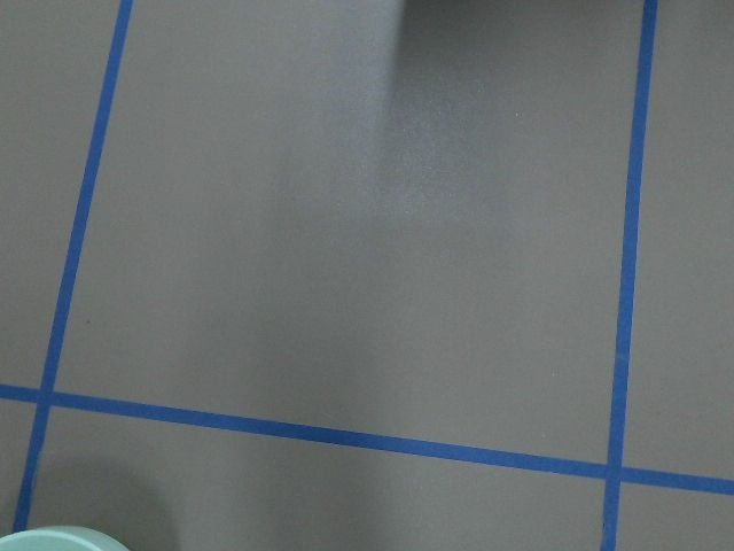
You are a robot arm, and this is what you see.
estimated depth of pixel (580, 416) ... 14.4 in
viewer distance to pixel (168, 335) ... 15.0 in
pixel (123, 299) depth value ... 15.1 in
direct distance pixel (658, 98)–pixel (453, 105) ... 5.9 in
